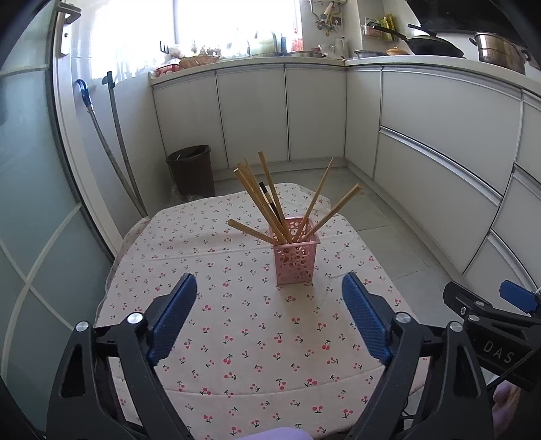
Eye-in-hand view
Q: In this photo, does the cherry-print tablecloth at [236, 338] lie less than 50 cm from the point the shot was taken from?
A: yes
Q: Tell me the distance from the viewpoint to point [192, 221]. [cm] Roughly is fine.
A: Close to 56 cm.
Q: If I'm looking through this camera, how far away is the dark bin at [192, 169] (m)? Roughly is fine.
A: I'd estimate 1.01 m.
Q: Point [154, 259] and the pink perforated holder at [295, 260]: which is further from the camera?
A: Point [154, 259] sits farther back.
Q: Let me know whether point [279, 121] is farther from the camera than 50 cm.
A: yes
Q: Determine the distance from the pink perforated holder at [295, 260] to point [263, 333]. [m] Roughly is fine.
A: Just about 0.13 m.
